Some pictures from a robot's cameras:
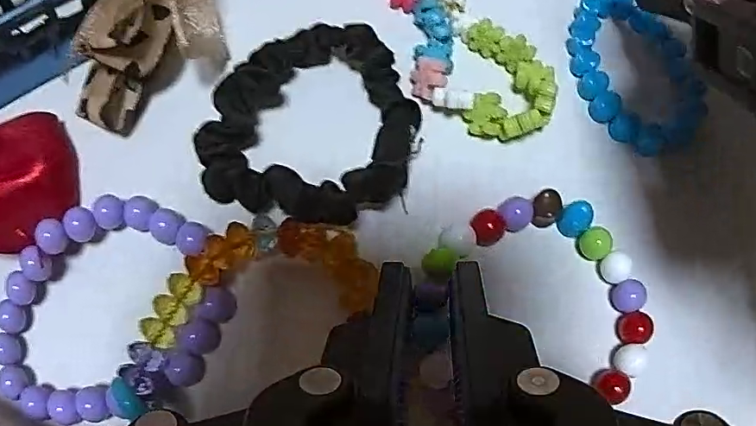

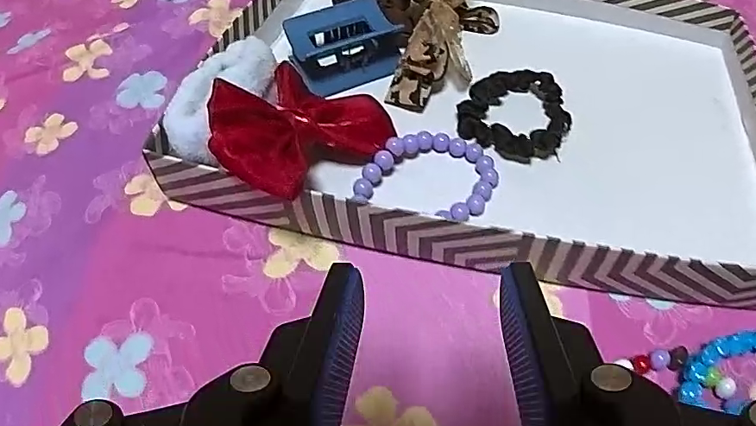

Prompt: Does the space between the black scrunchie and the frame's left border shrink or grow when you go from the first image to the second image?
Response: Grow.

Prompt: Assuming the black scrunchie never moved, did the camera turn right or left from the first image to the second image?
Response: Left.

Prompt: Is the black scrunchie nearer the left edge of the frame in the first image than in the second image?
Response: Yes.

